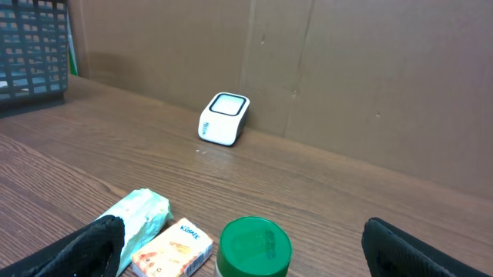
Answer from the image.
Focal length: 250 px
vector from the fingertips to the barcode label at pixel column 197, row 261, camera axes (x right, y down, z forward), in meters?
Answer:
(-0.051, 0.101, 0.179)
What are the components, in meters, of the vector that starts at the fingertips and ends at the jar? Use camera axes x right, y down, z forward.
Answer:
(0.009, 0.062, 0.119)
